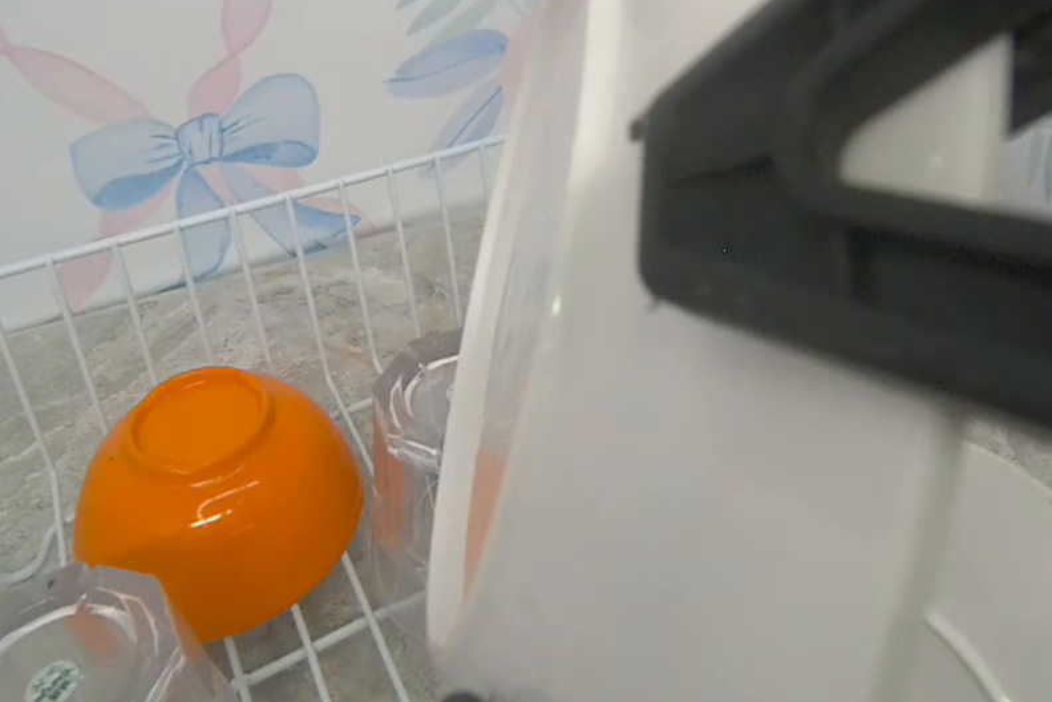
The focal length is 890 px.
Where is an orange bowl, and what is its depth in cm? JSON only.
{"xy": [222, 484], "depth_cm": 34.5}
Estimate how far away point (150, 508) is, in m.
0.340
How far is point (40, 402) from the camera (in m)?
0.476
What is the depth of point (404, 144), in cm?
62.2
